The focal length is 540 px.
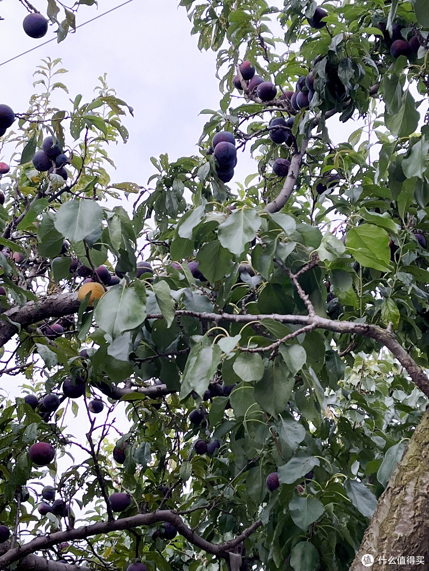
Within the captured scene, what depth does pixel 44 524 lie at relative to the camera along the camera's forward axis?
7.50 ft

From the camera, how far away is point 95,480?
2137 mm

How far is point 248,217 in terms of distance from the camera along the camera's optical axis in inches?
41.2

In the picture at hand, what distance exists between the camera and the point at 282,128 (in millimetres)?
2166

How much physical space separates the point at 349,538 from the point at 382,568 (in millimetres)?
539

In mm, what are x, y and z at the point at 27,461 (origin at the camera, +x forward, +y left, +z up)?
(1845, 636, -601)

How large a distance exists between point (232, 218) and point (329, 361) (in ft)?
2.57

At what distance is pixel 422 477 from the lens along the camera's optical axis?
2.83 feet

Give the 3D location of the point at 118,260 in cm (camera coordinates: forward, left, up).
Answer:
(115, 20, 5)

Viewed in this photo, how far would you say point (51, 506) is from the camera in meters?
2.31

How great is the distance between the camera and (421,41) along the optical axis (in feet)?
5.66

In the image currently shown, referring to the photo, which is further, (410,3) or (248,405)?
(410,3)

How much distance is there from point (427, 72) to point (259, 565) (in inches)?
72.9

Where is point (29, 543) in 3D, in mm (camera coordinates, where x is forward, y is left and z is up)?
(1742, 593, -829)

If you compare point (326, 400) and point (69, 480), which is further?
point (326, 400)

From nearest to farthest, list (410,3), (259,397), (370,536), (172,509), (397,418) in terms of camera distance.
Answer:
(370,536) < (259,397) < (410,3) < (172,509) < (397,418)

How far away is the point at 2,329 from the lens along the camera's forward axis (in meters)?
1.89

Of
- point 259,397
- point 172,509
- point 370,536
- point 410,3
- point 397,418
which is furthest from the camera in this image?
point 397,418

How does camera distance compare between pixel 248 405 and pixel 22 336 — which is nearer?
pixel 248 405

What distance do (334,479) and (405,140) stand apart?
914 mm

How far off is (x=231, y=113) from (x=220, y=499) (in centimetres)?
143

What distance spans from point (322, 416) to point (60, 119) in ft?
4.13

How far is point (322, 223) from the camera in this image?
2.70m
